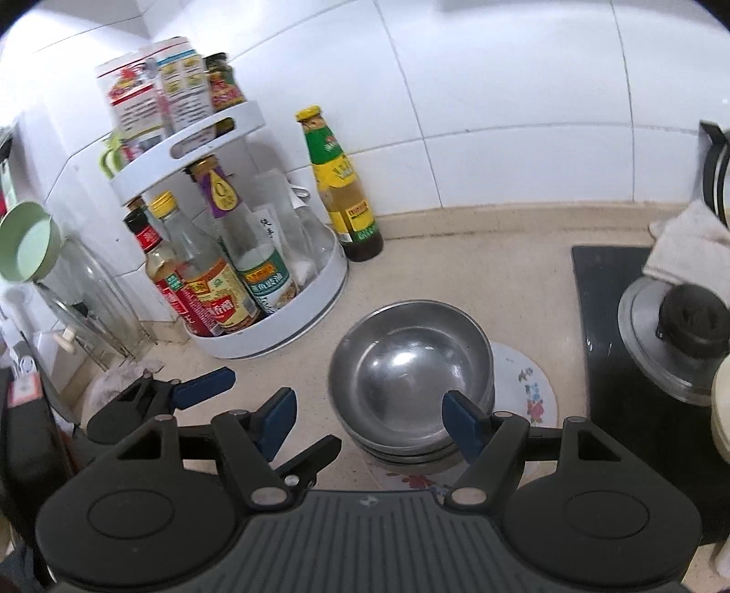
[request] distance from camera to the point at x=498, y=178? [meters] Number only.
[reply] 0.432
[request] What's the camera's distance to the point at x=335, y=88? [meters] Number only.
[reply] 0.410
[request] Guess how far the point at x=632, y=264 is from the lens. [meters] Number only.
[reply] 0.327
[request] Which is at less depth: the point at x=320, y=124 or the point at x=578, y=335?
[reply] point at x=578, y=335
[request] If I'm looking through this camera, how far away is the point at x=374, y=18? [meters] Number only.
[reply] 0.318
[request] The point at x=320, y=124 and the point at x=578, y=335: distance? [meters] Number only.
[reply] 0.406
